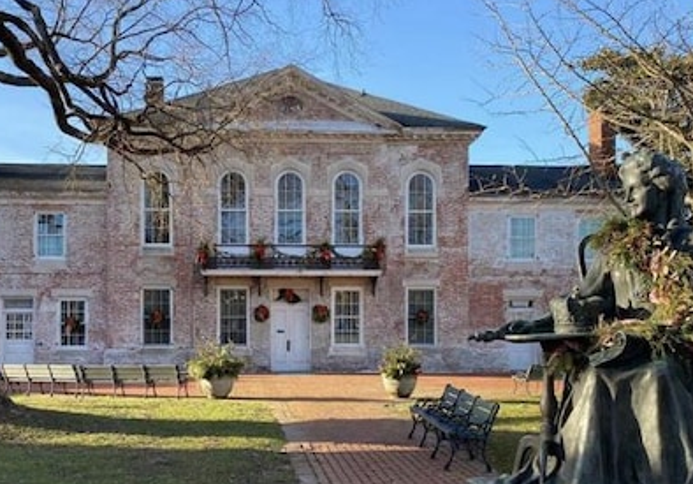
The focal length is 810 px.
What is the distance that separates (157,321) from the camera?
29.4 metres

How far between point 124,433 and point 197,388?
10914 mm

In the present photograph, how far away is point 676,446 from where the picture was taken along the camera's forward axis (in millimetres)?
3544

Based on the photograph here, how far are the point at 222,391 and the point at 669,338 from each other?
16.8 metres

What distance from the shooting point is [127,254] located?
29603 millimetres

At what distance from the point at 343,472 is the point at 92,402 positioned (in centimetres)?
1036

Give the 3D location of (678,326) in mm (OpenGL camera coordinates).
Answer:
(1432, -370, -3629)

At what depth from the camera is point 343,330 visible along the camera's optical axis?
30.2 m

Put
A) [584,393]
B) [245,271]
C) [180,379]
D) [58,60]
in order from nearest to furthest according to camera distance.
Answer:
[584,393] < [58,60] < [180,379] < [245,271]

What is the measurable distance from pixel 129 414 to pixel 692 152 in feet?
34.9

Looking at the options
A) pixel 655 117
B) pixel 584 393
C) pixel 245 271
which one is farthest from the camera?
pixel 245 271

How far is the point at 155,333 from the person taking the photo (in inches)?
1166

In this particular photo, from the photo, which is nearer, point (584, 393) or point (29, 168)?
point (584, 393)

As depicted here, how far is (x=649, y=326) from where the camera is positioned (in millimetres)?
3626

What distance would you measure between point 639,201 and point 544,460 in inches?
53.1

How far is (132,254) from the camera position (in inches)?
1167

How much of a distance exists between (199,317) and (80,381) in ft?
29.4

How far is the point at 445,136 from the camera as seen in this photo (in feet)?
102

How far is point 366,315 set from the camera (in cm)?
3032

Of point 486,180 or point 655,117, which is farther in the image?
point 486,180

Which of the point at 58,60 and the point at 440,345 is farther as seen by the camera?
the point at 440,345

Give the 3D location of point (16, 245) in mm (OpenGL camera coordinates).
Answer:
(-12336, -117, -29701)

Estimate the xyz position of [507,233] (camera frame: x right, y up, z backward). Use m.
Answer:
(6.18, 0.31, -32.09)
